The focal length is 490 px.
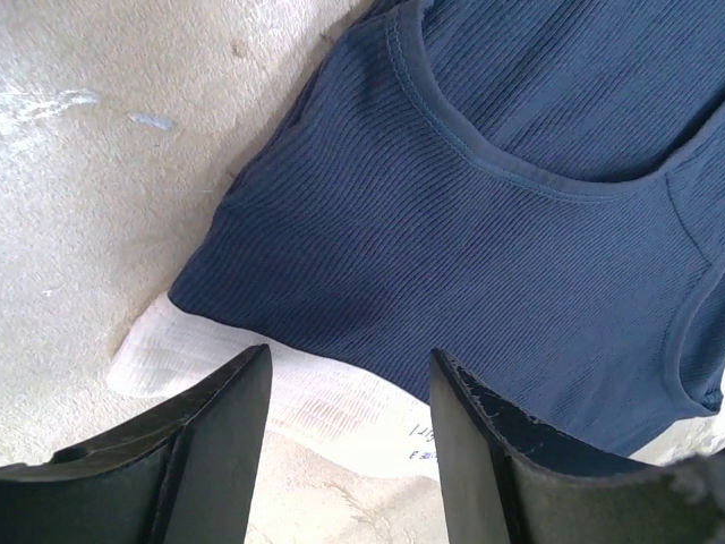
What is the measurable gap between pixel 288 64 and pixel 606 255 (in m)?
0.142

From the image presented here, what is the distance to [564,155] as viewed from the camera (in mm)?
163

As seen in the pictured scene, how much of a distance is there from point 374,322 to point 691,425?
0.263m

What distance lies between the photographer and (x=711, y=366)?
0.258 meters

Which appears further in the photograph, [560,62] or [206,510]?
[560,62]

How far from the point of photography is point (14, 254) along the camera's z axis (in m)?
0.123

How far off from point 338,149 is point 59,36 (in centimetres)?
6.6

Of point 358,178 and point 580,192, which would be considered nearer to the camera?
point 358,178

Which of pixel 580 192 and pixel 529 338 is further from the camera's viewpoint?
pixel 529 338

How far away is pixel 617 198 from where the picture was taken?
0.174m

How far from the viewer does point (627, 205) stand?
17.9 centimetres

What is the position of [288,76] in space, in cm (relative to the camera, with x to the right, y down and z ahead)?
(-1.8, -4.9, 12.2)

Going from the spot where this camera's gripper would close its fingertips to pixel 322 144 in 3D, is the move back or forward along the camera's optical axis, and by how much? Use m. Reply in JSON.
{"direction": "back", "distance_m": 0.019}

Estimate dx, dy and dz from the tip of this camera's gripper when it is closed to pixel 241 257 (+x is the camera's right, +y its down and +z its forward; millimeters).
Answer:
(-30, -29, -8)

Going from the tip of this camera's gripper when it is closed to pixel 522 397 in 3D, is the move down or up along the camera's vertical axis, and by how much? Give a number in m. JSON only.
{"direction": "down", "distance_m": 0.032}

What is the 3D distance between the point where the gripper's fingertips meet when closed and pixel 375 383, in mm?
43

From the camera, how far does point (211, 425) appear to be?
91 mm

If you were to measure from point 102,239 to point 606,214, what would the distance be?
0.167m

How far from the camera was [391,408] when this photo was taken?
197 mm

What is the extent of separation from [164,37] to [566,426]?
0.246 metres

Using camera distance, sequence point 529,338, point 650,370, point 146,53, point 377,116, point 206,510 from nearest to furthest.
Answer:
point 206,510 → point 146,53 → point 377,116 → point 529,338 → point 650,370

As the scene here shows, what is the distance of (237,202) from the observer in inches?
5.14

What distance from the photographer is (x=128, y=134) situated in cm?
11.7

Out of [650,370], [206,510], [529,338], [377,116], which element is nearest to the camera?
[206,510]

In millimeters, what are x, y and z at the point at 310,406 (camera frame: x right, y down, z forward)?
(-19, 50, 184)

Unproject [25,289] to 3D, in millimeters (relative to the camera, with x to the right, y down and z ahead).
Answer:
(-88, 5, 128)

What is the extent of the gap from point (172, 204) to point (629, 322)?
0.198 metres
